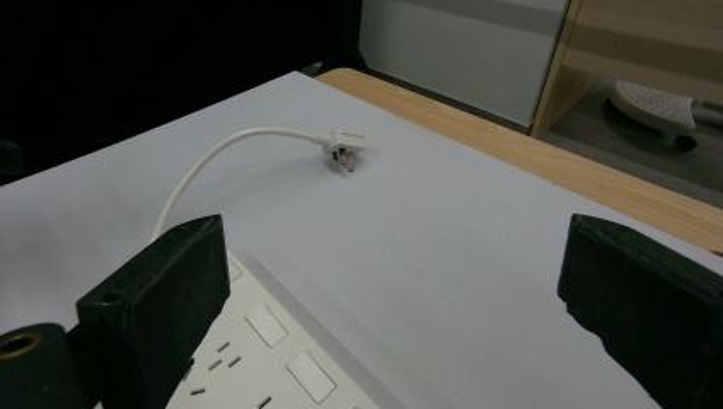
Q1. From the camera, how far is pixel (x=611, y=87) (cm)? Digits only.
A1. 158.5

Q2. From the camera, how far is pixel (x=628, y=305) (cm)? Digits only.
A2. 7.3

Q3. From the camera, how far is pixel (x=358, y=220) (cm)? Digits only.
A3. 32.7

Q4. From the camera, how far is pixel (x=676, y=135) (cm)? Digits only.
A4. 142.2

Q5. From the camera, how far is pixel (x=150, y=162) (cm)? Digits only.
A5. 40.3

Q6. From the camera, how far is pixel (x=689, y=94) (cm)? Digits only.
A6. 105.7

